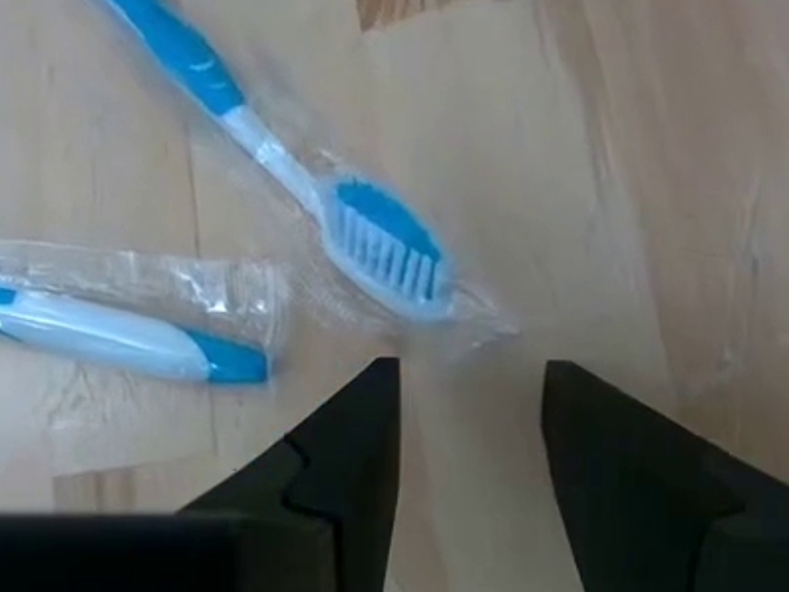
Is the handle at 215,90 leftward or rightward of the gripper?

That's left.

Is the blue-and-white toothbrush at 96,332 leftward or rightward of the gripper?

That's left.

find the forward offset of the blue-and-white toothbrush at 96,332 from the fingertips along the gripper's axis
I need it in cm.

About 2.6 centimetres, forward only.

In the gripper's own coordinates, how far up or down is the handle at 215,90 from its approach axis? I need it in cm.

It's 4.4 centimetres up in the gripper's frame.

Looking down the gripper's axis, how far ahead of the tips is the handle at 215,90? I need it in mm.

Approximately 49 millimetres.

